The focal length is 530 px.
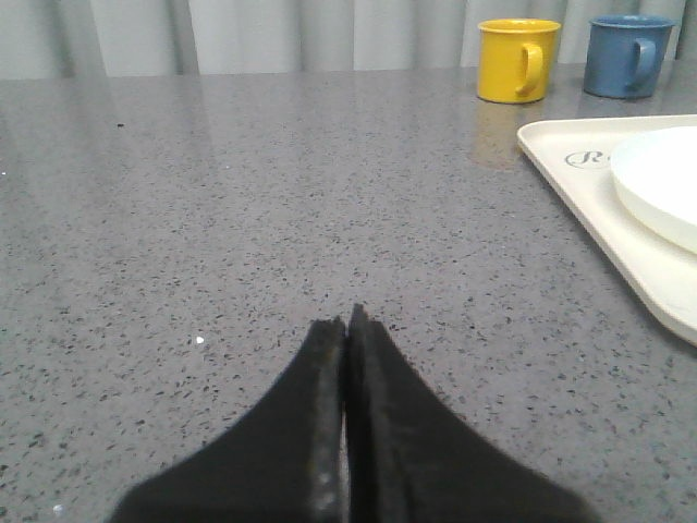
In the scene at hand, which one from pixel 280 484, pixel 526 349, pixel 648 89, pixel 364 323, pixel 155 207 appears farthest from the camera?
pixel 648 89

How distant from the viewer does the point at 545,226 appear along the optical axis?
0.997 ft

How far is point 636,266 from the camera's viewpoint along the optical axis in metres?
0.260

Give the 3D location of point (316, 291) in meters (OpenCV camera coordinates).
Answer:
(-0.016, 0.026, 0.255)

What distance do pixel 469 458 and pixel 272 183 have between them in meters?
0.320

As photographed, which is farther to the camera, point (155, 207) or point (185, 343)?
point (155, 207)

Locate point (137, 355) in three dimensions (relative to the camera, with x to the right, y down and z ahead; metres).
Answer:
(-0.086, 0.048, 0.218)

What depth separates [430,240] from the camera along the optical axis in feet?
0.963

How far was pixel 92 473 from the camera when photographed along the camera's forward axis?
0.170 m

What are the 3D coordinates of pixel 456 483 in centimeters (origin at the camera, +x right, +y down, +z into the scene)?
(1.2, 2.8, 6.2)

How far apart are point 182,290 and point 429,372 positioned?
12.7 centimetres

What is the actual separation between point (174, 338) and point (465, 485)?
0.188 meters

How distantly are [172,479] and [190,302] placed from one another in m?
0.198

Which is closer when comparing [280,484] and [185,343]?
[280,484]

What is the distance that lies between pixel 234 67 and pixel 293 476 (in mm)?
690

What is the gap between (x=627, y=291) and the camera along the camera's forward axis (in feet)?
0.804

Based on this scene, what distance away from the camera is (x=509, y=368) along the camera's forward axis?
204 mm

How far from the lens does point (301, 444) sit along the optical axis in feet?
0.229

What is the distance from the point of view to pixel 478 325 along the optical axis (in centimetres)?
22.8

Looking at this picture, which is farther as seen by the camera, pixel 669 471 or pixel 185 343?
pixel 185 343

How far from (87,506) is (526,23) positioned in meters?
0.553

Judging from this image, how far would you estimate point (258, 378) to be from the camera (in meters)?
0.204

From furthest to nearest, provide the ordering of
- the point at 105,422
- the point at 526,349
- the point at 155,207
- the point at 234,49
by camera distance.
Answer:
1. the point at 234,49
2. the point at 155,207
3. the point at 526,349
4. the point at 105,422
